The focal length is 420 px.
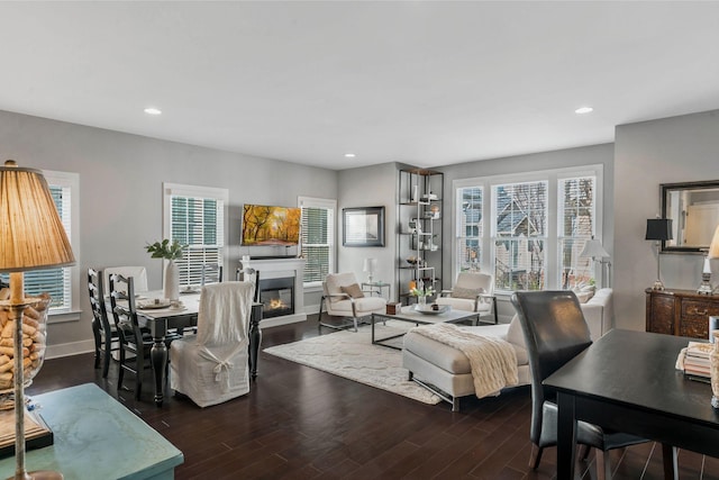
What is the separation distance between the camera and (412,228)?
758 centimetres

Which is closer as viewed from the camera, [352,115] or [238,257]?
[352,115]

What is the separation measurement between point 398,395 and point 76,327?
394 centimetres

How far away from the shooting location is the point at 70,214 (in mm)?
4840

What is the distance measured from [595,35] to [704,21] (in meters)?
0.61

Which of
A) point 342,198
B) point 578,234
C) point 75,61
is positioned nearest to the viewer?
point 75,61

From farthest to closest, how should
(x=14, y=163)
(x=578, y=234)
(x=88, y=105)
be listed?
(x=578, y=234), (x=88, y=105), (x=14, y=163)

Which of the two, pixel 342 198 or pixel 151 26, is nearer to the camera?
pixel 151 26

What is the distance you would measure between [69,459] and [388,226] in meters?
6.51

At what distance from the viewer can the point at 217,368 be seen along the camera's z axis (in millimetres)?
3463

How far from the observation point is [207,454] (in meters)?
2.69

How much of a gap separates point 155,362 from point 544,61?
3.92m

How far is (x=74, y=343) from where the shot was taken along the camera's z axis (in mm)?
4945

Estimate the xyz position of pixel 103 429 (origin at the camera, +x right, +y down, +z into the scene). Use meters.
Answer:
(-0.75, 0.56, 1.22)

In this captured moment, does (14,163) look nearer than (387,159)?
Yes

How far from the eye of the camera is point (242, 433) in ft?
9.79

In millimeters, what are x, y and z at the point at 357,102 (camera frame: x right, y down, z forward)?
(-17, -1372, 4160)

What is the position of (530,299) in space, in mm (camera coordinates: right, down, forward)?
(932, 324, 2260)

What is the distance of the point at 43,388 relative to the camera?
380 centimetres

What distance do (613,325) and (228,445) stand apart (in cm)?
444

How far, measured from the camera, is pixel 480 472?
248cm

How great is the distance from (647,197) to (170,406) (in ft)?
17.5

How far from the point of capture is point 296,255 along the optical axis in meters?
7.39
